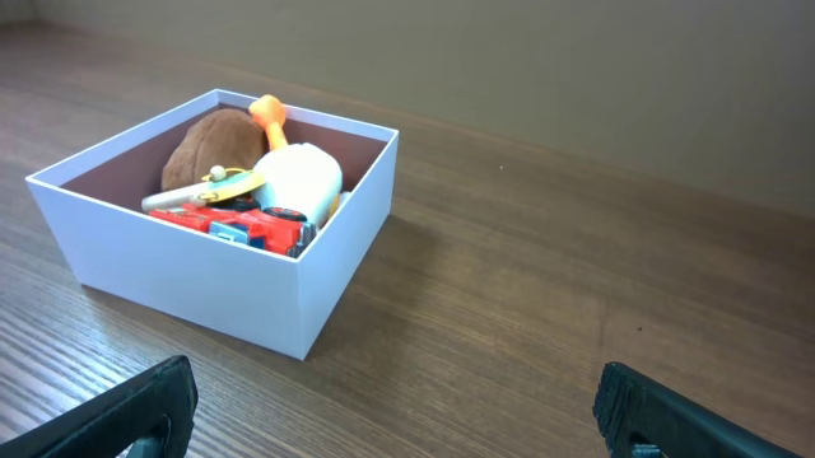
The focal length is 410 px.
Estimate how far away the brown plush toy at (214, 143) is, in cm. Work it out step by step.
Actual size ≈ 7.4 cm
Endpoints: (171, 156), (262, 131)
Size in pixels = √((262 - 171)² + (156 - 131)²) = 94 px
Distance from the camera = focal length × actual size / size in pixels = 410 × 7.4 / 94 = 32.3 cm
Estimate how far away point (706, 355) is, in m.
0.321
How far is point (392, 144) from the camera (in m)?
0.346
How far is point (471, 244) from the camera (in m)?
0.397
